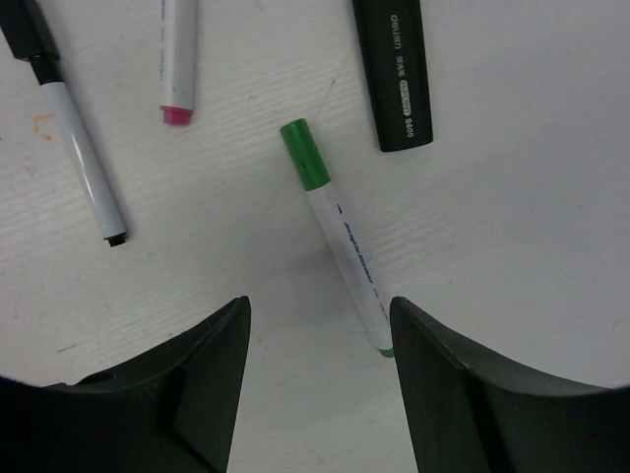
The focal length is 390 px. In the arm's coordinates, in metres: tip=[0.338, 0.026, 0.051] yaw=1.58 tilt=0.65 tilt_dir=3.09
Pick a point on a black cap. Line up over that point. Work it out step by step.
Black cap: pixel (28, 30)
Where the gripper would land: (316, 260)
Gap right in the image: about -0.112 m
Gap up in the image: about 0.098 m
Image right, in the arm's axes = (cos(yaw), sin(yaw)) = (cos(1.58), sin(1.58)) = (-0.009, 1.000)
Image up, in the arm's axes = (-sin(yaw), cos(yaw)) = (-1.000, -0.009)
Move = gap right * image right + gap up * image up = -0.112 * (-0.009, 1.000) + 0.098 * (-1.000, -0.009) = (-0.097, -0.113) m
Target = tip + move = (0.338, 0.026) + (-0.097, -0.113) = (0.241, -0.087) m
Distance to move = sqrt((-0.097)^2 + (-0.113)^2) = 0.149 m
Lined up before the move (within 0.02 m)? 0.149 >= 0.02, so no
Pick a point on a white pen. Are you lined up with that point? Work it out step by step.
White pen: pixel (349, 251)
Where the gripper would land: (316, 260)
Gap right in the image: about 0.016 m
Gap up in the image: about 0.004 m
Image right, in the arm's axes = (cos(yaw), sin(yaw)) = (cos(1.58), sin(1.58)) = (-0.009, 1.000)
Image up, in the arm's axes = (-sin(yaw), cos(yaw)) = (-1.000, -0.009)
Move = gap right * image right + gap up * image up = 0.016 * (-0.009, 1.000) + 0.004 * (-1.000, -0.009) = (-0.004, 0.016) m
Target = tip + move = (0.338, 0.026) + (-0.004, 0.016) = (0.334, 0.042) m
Distance to move = sqrt((-0.004)^2 + 0.016^2) = 0.016 m
Lined up (within 0.02 m)? 0.016 < 0.02, so yes
